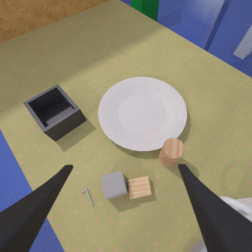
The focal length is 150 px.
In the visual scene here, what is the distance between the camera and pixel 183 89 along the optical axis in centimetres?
40.2

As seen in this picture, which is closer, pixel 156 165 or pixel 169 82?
pixel 156 165

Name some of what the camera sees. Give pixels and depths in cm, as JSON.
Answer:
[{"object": "block", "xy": [139, 187], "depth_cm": 27.6}, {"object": "hex key", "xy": [88, 195], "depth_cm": 29.1}, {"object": "tray", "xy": [53, 110], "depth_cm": 39.1}, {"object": "plate", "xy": [142, 113], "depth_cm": 36.8}, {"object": "cylinder", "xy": [171, 152], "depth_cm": 25.6}]

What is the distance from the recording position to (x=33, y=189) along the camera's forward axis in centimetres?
30.8

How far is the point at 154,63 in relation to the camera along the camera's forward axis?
0.457 metres

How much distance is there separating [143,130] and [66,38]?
44.0 centimetres

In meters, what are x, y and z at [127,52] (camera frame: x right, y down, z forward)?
(0.007, -0.242, 0.489)

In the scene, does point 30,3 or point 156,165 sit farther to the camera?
point 30,3

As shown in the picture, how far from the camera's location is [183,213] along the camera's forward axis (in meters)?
0.265

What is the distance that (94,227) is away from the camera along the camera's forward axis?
26.8cm

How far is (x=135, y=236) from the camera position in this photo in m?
0.256

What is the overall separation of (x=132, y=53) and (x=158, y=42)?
0.349ft

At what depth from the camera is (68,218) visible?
27.9cm

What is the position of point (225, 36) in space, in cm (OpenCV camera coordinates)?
(139.1, -126.5, 196.0)

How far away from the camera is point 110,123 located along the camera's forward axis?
0.350m

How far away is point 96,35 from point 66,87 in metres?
0.247

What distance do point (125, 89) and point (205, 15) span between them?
3.486 ft
